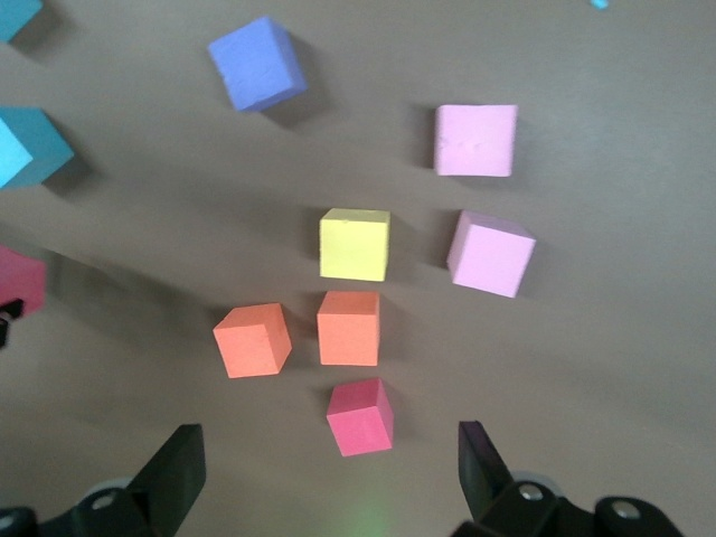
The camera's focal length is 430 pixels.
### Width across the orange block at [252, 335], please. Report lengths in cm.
8.1 centimeters.

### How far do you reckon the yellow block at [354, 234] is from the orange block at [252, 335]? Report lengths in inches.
6.2 inches.

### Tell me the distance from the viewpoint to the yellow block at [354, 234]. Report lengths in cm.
41.4 centimeters.

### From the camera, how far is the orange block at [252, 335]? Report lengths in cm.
46.0 centimeters.

